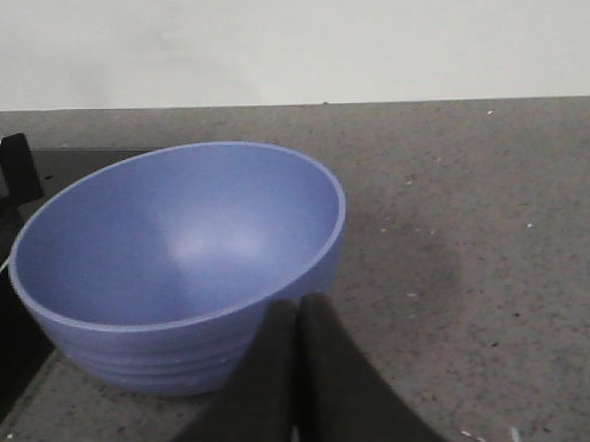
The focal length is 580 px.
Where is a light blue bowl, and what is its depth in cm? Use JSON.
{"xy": [148, 270], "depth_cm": 31.9}
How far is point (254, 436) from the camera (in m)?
0.068
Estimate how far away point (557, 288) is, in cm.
30.9
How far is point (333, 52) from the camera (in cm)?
54.3
